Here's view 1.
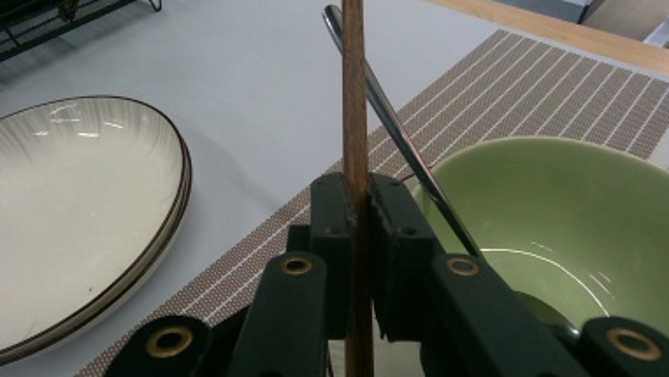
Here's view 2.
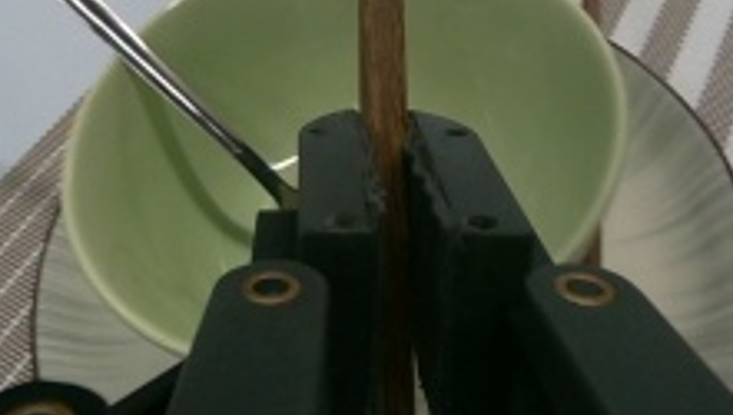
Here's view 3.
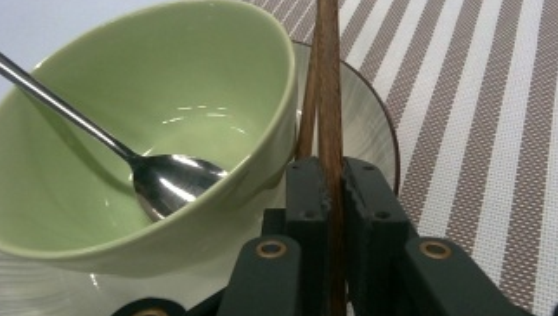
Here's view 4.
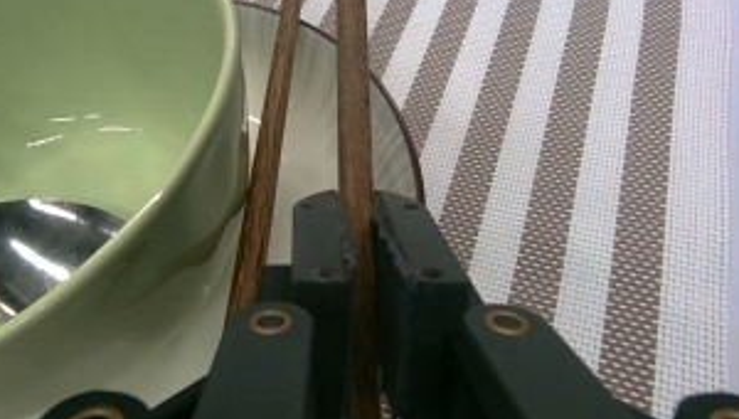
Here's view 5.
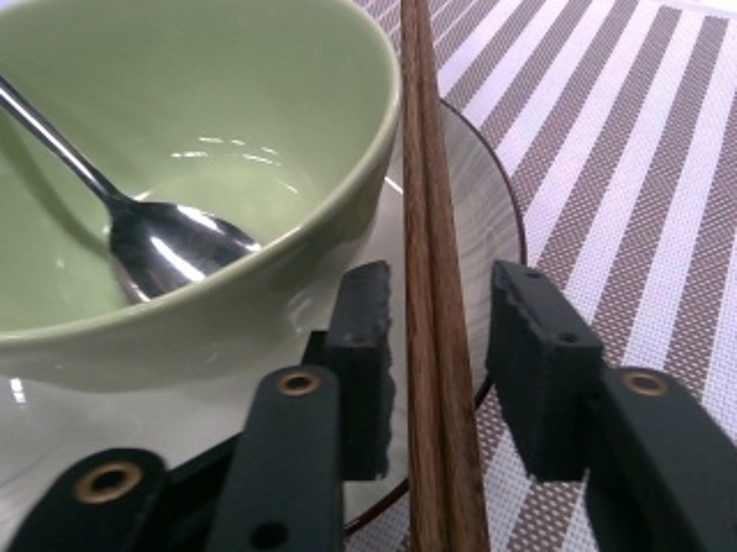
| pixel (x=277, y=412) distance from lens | 6.4 cm. |
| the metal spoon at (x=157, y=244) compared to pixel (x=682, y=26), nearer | The metal spoon at (x=157, y=244). |
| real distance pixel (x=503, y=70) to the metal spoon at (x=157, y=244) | 18.0 cm. |
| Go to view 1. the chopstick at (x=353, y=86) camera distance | 10.6 cm. |
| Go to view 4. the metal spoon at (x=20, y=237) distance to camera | 11.5 cm. |
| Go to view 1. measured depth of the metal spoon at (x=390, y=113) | 14.4 cm. |
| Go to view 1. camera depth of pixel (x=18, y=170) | 25.3 cm. |
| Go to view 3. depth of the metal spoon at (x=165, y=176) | 15.4 cm. |
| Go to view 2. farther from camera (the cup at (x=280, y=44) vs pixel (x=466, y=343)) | The cup at (x=280, y=44). |
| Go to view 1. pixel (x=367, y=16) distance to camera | 39.0 cm. |
